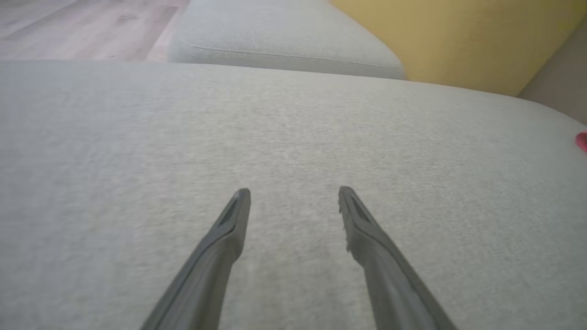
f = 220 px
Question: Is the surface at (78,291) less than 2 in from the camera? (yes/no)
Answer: no

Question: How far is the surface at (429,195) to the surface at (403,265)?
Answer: approximately 4.7 in

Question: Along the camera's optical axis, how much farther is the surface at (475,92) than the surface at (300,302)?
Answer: approximately 10.9 in

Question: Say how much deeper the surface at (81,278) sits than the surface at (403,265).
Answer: approximately 1.2 in

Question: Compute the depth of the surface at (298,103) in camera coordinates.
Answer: approximately 9.0 in

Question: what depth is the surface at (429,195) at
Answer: approximately 6.5 in

